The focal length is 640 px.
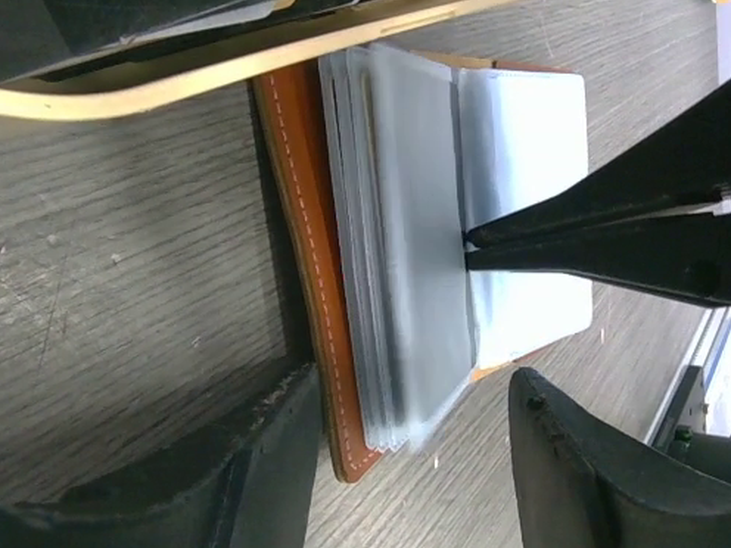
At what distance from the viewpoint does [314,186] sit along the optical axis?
0.478 feet

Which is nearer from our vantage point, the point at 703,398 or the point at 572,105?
the point at 572,105

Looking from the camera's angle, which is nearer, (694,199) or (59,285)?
(59,285)

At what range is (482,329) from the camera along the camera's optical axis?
19.7 centimetres

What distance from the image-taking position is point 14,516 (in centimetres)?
4.4

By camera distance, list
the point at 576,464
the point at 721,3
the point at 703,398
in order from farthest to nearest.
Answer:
the point at 721,3, the point at 703,398, the point at 576,464

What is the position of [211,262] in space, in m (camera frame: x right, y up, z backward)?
(-0.031, 0.002, -0.132)

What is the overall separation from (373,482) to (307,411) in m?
0.055

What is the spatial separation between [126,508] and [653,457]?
0.067 m

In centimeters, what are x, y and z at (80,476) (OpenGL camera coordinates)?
(-4.9, -3.5, -11.2)

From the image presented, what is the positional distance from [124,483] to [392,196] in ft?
0.297

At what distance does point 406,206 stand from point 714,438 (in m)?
0.358

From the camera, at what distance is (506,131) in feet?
0.640

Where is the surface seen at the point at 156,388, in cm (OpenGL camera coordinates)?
(-3.9, -2.2, -12.3)

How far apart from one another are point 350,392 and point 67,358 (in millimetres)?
66

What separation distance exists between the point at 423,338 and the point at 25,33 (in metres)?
0.110

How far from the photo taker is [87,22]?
0.260ft

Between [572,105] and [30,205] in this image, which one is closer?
[30,205]

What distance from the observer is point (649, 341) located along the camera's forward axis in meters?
0.391

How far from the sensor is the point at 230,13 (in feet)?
0.289

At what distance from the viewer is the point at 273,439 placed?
10.2 centimetres

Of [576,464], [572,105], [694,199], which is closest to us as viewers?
[576,464]

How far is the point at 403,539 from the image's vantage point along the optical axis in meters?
0.186
